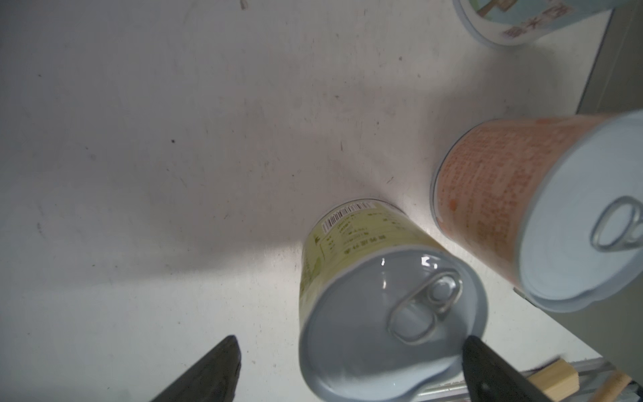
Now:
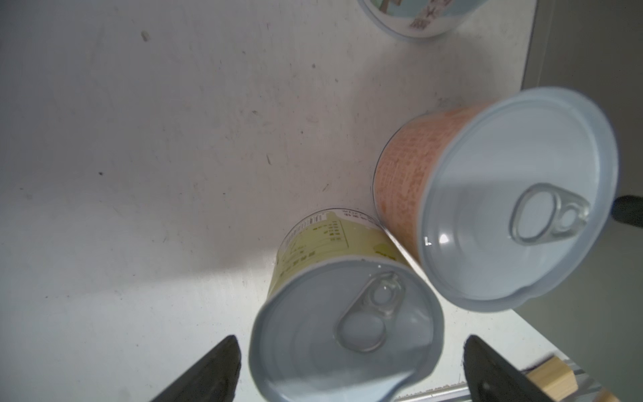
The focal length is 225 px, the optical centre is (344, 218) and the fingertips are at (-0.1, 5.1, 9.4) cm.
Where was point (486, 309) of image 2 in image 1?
[554, 308]
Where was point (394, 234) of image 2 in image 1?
[462, 231]
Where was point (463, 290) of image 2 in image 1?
[538, 289]
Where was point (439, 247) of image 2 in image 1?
[531, 247]
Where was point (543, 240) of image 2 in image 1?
[615, 248]
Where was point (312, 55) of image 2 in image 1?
[401, 48]
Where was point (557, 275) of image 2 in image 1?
[617, 282]
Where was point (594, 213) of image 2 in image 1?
out of view
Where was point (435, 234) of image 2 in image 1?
[532, 234]
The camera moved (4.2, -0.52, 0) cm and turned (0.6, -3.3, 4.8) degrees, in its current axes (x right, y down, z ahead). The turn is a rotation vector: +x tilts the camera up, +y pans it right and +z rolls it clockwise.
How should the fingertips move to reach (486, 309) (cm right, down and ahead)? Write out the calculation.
In image 1: (554, 308)
Lens distortion: small
Without the rotation = (554, 308) rotated by (-0.6, 3.3, -4.8) degrees = (588, 297)
Disparity in x = 588 − 486 = 102 px
Pixels from centre = 588 − 344 = 244 px
Depth = (focal length × move right − pixels from centre × move ahead) ÷ disparity = (225 × 4.2 − 244 × 0) ÷ 102 = (945 − 0) ÷ 102 = 945 ÷ 102 = 9.3 cm
Right of the camera ≈ 5.8 cm
Down from the camera ≈ 3.5 cm
From the fingertips = (right, down, depth) − fingertips = (5.8, 3.5, 9.3) − (-0.1, 5.1, 9.4) = (5.9, -1.6, -0.1) cm
If I closed now, would that point be between the fingertips? no
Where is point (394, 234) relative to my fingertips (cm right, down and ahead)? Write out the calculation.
In image 1: (462, 231)
Lens distortion: small
Without the rotation = (462, 231) rotated by (-0.6, 3.3, -4.8) degrees = (480, 223)
Disparity in x = 480 − 394 = 86 px
Pixels from centre = 480 − 344 = 136 px
Depth = (focal length × move right − pixels from centre × move ahead) ÷ disparity = (225 × 4.2 − 136 × 0) ÷ 86 = (945 − 0) ÷ 86 = 945 ÷ 86 = 11.0 cm
Right of the camera = (x − centre x) × depth ÷ focal length = (394 − 344) × 11.0 ÷ 225 = 2.4 cm
Down from the camera = (y − centre y) × depth ÷ focal length = (234 − 218) × 11.0 ÷ 225 = 0.8 cm
From the fingertips = (right, down, depth) − fingertips = (2.4, 0.8, 11.0) − (-0.1, 5.1, 9.4) = (2.5, -4.3, 1.6) cm
If I closed now, would that point be between the fingertips? no
